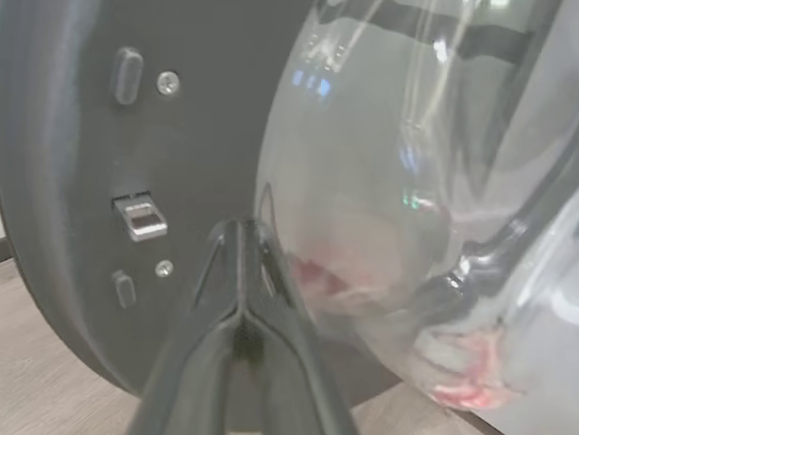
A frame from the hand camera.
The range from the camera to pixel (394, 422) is 27.2 inches.
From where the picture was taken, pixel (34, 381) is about 26.5 inches away.
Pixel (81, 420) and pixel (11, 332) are 7.9 inches apart.
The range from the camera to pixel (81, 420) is 25.1 inches.
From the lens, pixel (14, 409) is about 25.0 inches away.
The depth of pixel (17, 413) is 24.8 inches.
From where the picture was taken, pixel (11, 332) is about 28.8 inches away.
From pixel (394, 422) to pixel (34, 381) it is 19.7 inches.
